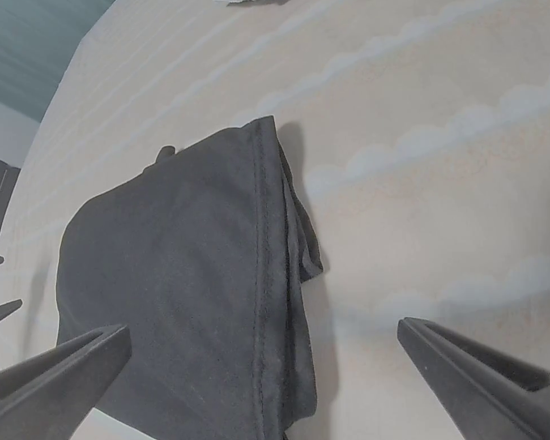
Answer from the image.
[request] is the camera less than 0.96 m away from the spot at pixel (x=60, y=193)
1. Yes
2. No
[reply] 1
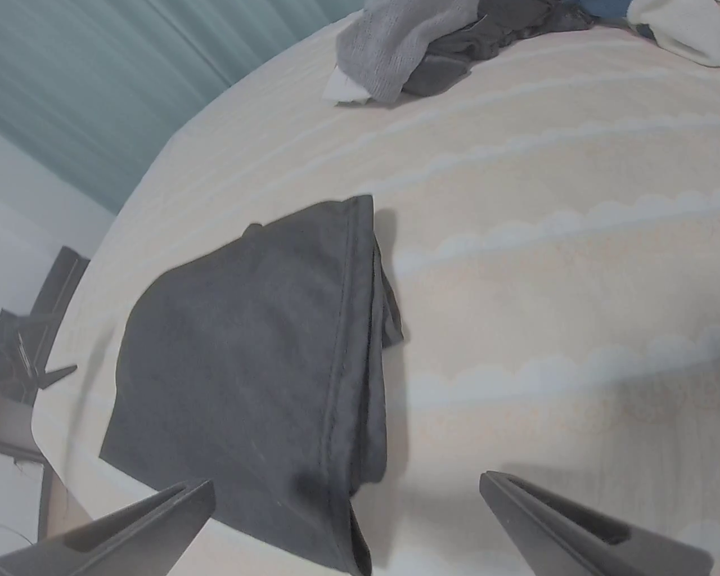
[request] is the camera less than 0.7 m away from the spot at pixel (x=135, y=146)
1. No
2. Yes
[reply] 1
